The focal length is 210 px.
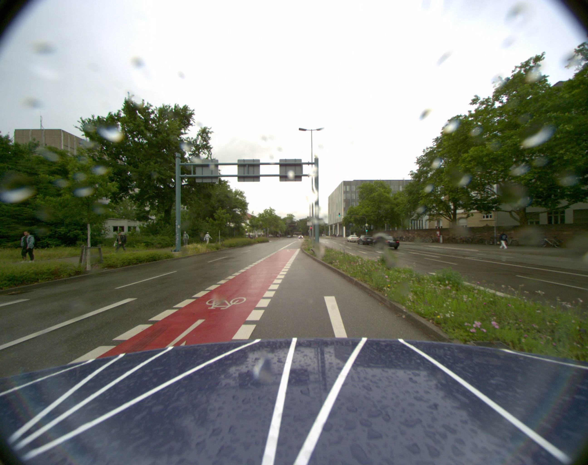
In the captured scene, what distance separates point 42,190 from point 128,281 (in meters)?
16.3

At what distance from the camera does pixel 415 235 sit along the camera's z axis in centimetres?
3709

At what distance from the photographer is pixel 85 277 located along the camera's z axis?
341 inches

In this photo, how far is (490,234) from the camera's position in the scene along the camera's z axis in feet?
80.3

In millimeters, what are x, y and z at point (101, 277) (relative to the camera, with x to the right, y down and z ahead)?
(-8430, 1850, 8979)

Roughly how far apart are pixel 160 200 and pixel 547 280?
105ft

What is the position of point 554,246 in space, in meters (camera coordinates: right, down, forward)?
(24.11, 1.10, 19.16)

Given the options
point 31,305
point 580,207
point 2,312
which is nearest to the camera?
point 2,312

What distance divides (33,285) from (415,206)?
35.0m

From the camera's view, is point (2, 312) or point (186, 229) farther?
point (186, 229)

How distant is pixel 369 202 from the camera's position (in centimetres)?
5223

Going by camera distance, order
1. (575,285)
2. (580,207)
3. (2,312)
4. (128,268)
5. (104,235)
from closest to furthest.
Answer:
1. (2,312)
2. (575,285)
3. (128,268)
4. (104,235)
5. (580,207)

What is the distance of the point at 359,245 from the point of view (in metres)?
30.9

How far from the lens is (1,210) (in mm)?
14871

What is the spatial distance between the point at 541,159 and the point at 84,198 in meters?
28.4

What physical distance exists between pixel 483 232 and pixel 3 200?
4706 cm

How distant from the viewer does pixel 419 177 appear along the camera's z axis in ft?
99.5

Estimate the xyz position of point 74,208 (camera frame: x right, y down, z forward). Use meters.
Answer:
(-9.57, -1.16, 8.95)

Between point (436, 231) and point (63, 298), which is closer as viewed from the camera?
point (63, 298)

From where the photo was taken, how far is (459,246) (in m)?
23.5

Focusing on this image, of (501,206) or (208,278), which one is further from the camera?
(501,206)

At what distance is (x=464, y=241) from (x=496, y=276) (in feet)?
80.1

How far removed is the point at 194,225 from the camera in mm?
28707
